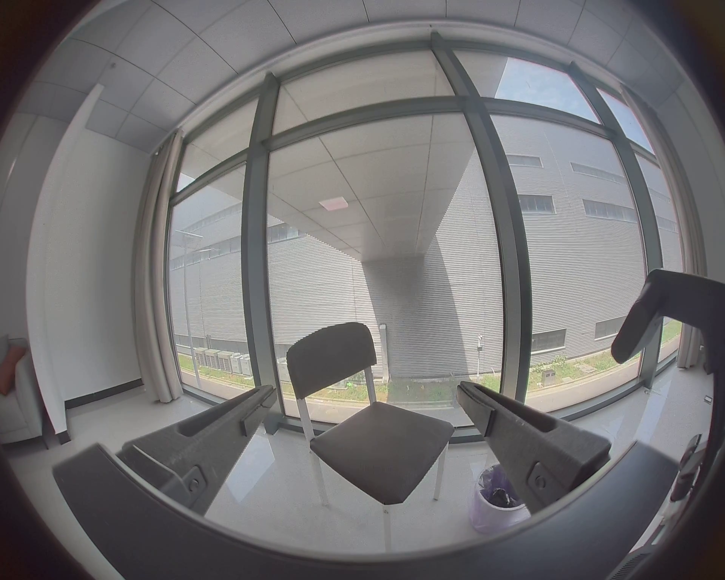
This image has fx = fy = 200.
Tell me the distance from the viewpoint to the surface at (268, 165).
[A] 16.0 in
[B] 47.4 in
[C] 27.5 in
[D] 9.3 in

[B] 47.4 in

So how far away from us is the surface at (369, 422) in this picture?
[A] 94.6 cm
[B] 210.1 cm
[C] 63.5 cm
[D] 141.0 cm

[C] 63.5 cm

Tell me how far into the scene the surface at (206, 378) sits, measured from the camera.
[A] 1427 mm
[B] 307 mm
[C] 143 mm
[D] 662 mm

[A] 1427 mm

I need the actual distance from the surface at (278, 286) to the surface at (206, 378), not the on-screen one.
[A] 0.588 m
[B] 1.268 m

[B] 1.268 m

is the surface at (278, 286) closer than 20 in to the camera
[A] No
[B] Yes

[A] No

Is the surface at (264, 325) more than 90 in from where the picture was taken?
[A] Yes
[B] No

[B] No

